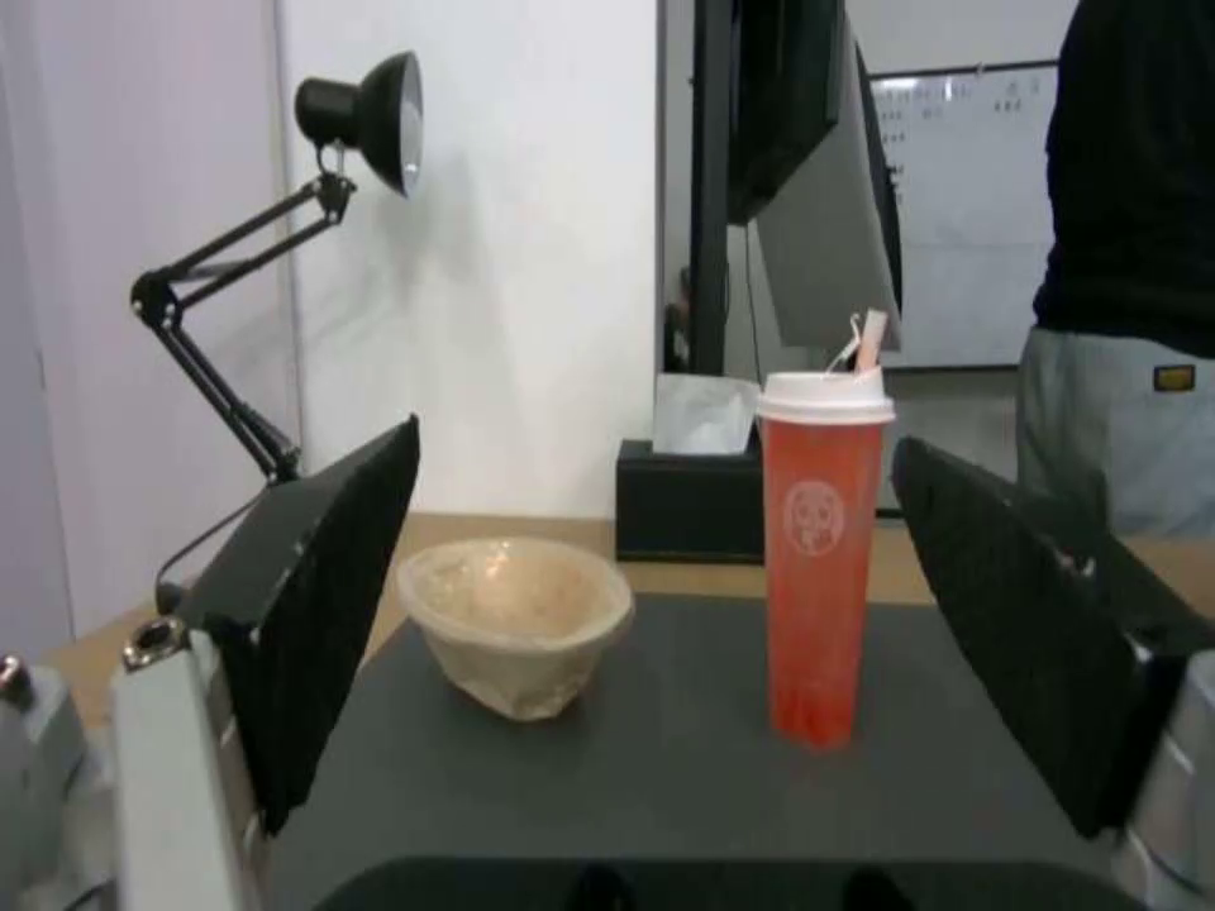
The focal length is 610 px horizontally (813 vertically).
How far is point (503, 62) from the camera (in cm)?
84.4
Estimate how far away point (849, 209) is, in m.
1.681
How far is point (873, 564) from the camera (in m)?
0.717
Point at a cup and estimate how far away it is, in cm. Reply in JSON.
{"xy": [822, 559], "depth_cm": 39.6}
